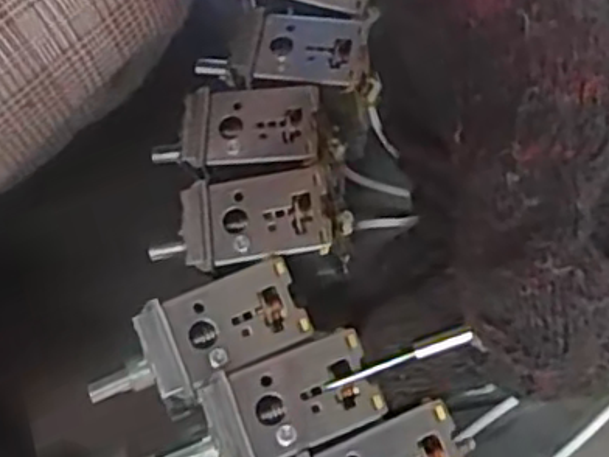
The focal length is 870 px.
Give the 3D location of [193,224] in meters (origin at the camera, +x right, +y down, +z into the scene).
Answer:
(-0.028, -0.001, 0.225)

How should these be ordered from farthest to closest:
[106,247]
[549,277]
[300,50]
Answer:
[106,247], [300,50], [549,277]

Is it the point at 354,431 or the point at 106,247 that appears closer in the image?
the point at 354,431

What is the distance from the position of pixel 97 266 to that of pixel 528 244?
199 millimetres

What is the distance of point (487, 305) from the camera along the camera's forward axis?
0.590ft

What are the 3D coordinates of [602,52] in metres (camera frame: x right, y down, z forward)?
(0.065, -0.039, 0.186)

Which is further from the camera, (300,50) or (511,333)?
(300,50)

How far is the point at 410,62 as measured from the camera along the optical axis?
0.219 m

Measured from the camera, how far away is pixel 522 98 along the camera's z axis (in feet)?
0.596

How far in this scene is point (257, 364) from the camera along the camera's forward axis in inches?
7.97

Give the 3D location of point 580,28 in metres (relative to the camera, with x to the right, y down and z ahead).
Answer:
(0.061, -0.044, 0.187)

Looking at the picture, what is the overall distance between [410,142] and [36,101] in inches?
3.87

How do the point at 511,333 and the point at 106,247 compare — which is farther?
the point at 106,247

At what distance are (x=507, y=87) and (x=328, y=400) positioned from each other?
0.263 feet

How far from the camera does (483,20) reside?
0.628 feet

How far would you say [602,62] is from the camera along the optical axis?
0.184 m

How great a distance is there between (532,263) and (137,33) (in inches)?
4.58

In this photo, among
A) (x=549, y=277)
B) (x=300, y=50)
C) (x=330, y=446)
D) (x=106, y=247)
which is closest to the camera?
(x=549, y=277)

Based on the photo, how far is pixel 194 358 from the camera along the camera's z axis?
20.7 cm

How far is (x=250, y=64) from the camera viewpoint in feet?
0.808

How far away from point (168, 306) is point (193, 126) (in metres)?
0.055

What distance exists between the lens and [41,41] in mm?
204

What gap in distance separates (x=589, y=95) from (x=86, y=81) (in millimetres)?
122
